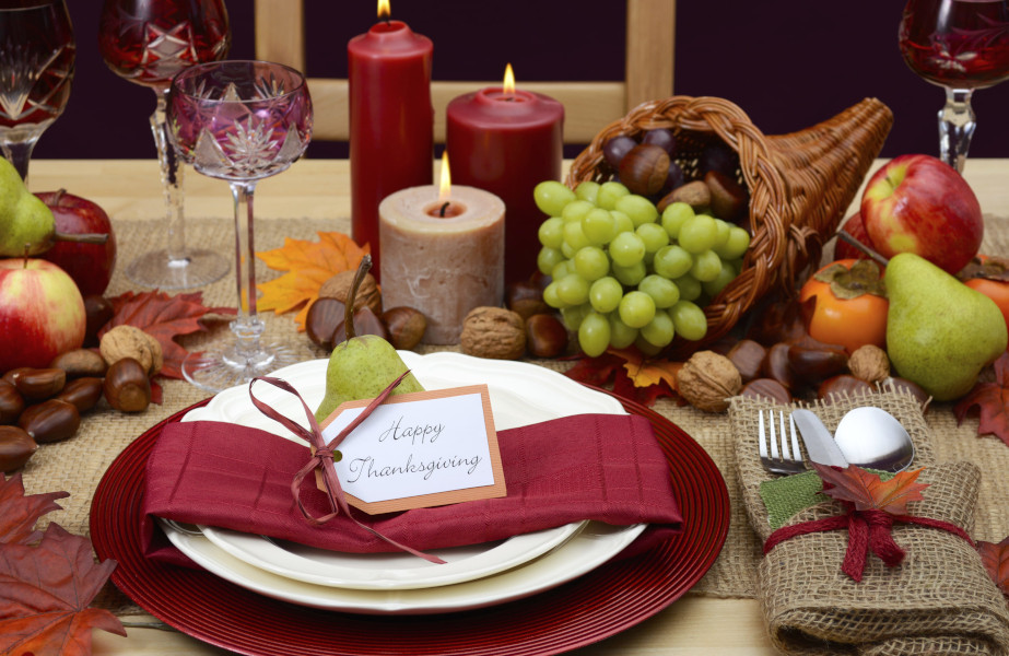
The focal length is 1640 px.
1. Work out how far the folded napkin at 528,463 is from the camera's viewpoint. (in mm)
781 mm
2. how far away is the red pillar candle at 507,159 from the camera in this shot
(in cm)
103.4 cm
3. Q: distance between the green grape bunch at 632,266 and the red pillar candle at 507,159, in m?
0.152 m
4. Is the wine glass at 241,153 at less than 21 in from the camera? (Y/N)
N
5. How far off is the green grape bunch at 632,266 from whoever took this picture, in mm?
920 mm
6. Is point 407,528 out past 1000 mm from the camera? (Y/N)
N
